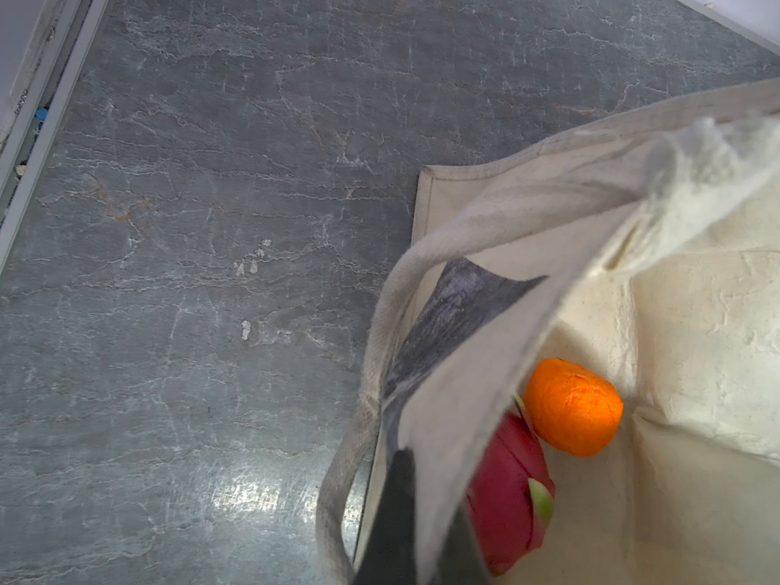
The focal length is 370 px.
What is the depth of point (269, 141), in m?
0.316
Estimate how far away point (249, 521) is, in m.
0.280
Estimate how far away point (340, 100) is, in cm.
33.6
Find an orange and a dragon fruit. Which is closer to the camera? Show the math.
Orange: pixel (574, 402), depth ≈ 26.1 cm
Dragon fruit: pixel (512, 487), depth ≈ 23.4 cm
Comparison: 23.4 < 26.1
Answer: dragon fruit
